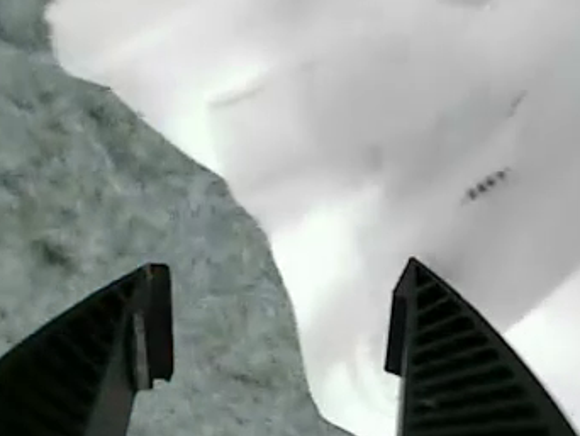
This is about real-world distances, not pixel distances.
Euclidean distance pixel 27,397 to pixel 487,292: 0.11 m
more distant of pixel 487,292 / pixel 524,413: Pixel 487,292
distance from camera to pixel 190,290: 0.19 m
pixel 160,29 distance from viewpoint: 0.15 m
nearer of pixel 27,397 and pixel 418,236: Pixel 27,397
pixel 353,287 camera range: 0.18 m
